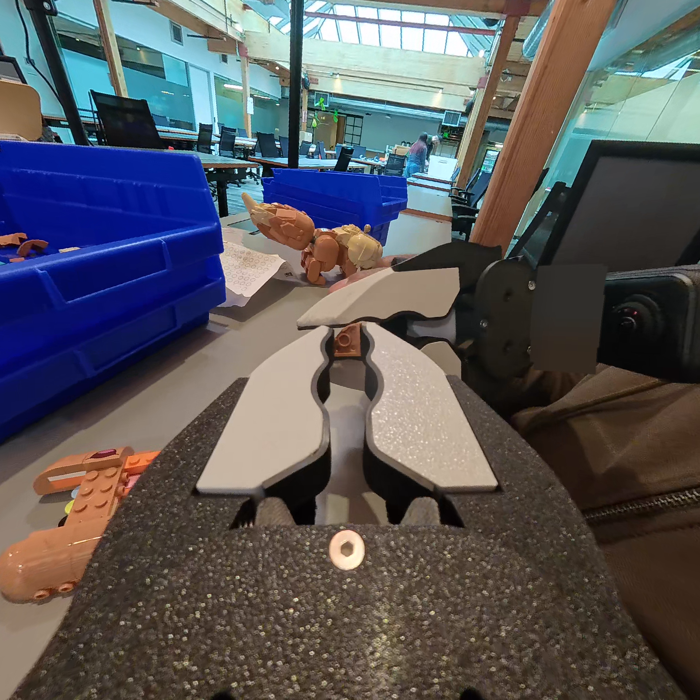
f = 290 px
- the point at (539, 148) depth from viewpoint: 49.5 in
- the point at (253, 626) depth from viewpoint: 1.6 in
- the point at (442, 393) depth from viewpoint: 3.5 in
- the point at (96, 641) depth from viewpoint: 1.6 in
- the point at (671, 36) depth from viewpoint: 119.8 in
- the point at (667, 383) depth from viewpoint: 6.9 in
